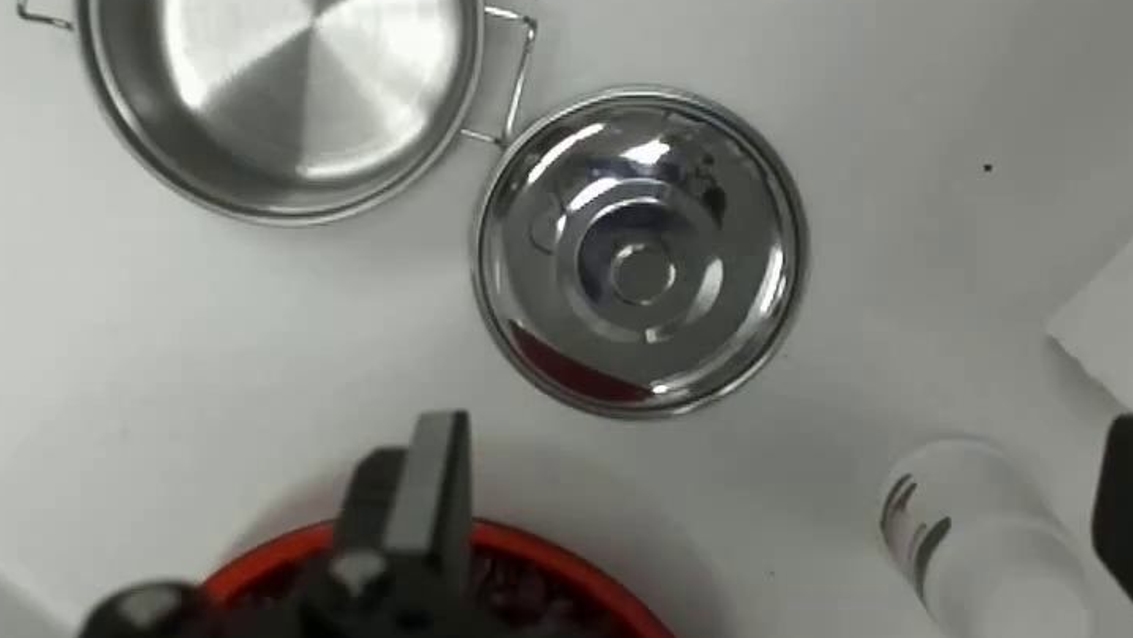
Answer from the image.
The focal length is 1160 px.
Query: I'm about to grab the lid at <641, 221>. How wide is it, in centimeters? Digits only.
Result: 9.3
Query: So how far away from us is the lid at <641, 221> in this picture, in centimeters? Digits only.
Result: 32.4
